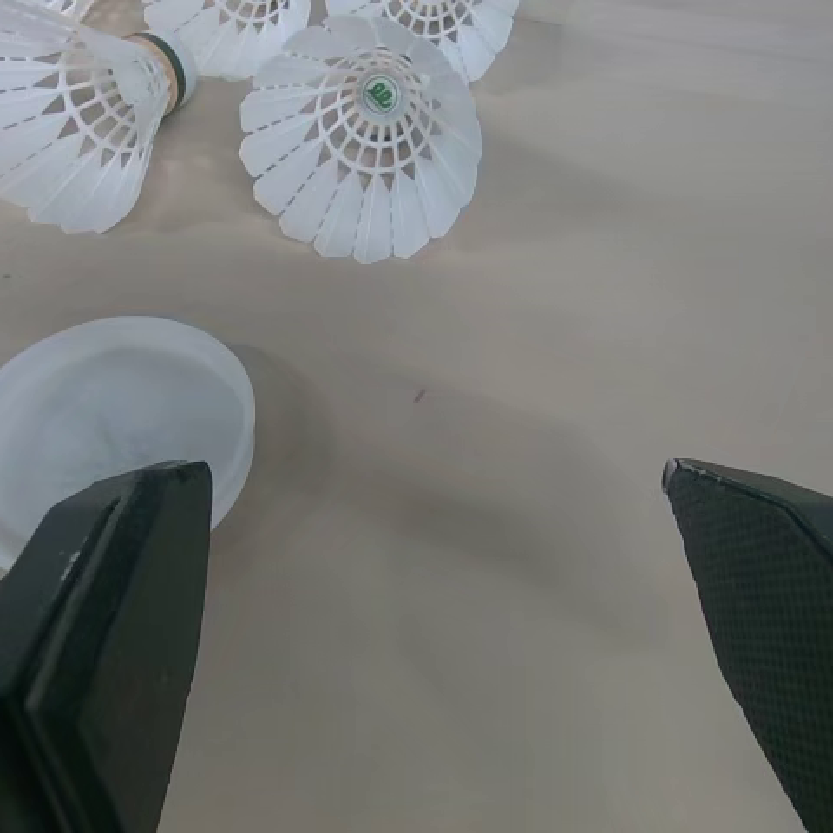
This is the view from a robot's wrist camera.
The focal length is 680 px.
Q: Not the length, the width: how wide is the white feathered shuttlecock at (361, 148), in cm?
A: It measures about 7.2 centimeters.
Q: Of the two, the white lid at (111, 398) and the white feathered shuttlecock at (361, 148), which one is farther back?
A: The white feathered shuttlecock.
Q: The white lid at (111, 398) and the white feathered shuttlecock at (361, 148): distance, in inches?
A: approx 4.0 inches
